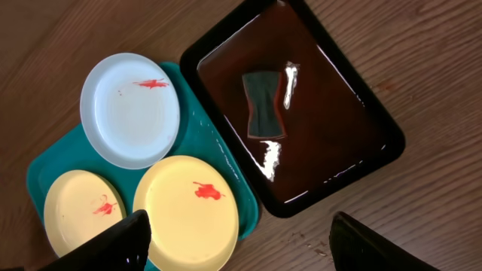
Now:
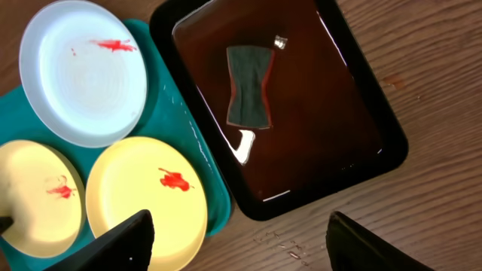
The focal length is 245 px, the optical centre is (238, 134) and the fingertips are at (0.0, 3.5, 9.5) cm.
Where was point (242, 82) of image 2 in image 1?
[257, 101]
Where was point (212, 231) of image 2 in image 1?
[242, 235]
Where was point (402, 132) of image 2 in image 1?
[399, 129]
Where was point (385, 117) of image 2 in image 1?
[382, 118]
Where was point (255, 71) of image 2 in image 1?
[267, 91]
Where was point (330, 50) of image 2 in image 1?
[328, 67]
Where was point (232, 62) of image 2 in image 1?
[247, 86]
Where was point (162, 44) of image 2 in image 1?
[190, 78]
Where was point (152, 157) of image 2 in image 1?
[187, 173]
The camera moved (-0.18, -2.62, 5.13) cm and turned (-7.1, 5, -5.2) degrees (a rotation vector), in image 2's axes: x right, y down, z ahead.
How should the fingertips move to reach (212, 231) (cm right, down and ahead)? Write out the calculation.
In image 1: (242, 235)
Lens distortion: small
With the camera's turn undone = (242, 235) rotated by (7.1, -5, 5.2) degrees = (213, 200)
Disparity in y = 200 - 231 = -31 px
Pixels from centre = 200 - 134 = 66 px
Depth = (focal length * move down - pixels from centre * move ahead) / disparity = (245 * (-2.62) - 66 * 5.13) / (-31) = (-641.9 - 338.58) / (-31) = -980.48 / (-31) = 31.6 cm
Right of the camera ~ -3.5 cm
Down from the camera ~ 12.6 cm
From the fingertips = (right, down, depth) - fingertips = (-3.5, 12.6, 31.6) - (0.0, 3.5, 9.5) = (-3.5, 9.1, 22.1) cm
Between the fingers? no
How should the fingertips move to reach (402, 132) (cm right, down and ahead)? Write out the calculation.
In image 1: (399, 129)
Lens distortion: small
With the camera's turn undone = (399, 129) rotated by (7.1, -5, 5.2) degrees = (372, 113)
Disparity in x = 372 - 402 = -30 px
Pixels from centre = 372 - 238 = 134 px
Depth = (focal length * move right - pixels from centre * move ahead) / disparity = (245 * (-0.18) - 134 * 5.13) / (-30) = (-44.1 - 687.42) / (-30) = -731.52 / (-30) = 24.4 cm
Right of the camera ~ 16.5 cm
Down from the camera ~ -0.2 cm
From the fingertips = (right, down, depth) - fingertips = (16.5, -0.2, 24.4) - (0.0, 3.5, 9.5) = (16.5, -3.7, 14.9) cm
Between the fingers? no
